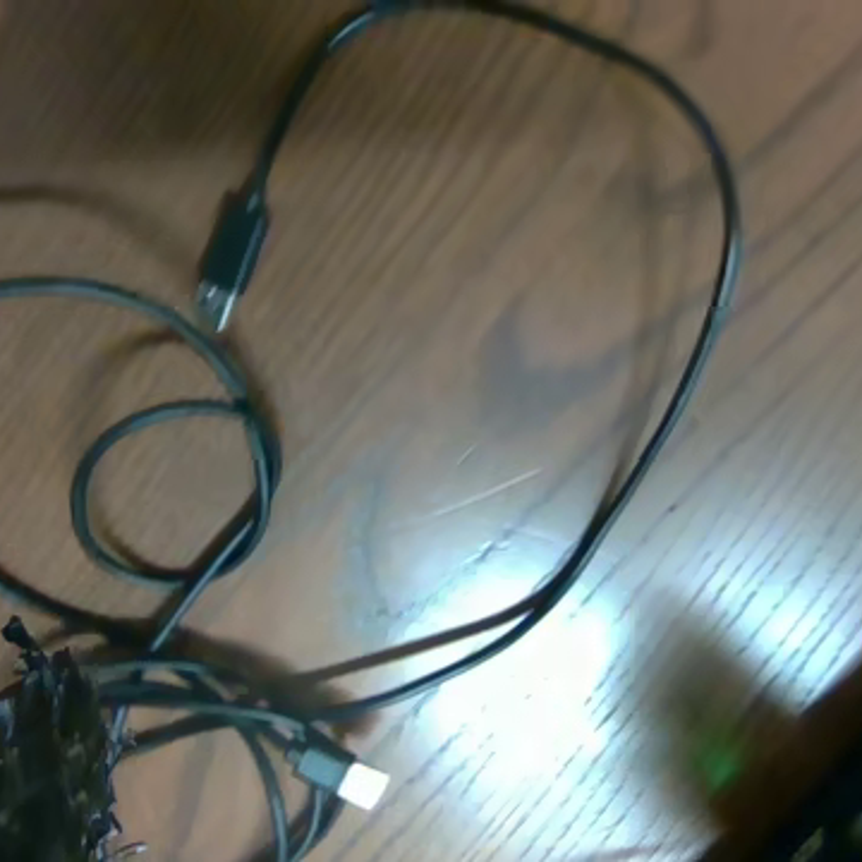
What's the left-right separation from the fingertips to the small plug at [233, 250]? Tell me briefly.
79 millimeters to the left, roughly.
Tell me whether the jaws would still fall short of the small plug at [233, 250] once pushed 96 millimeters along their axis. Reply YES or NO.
YES
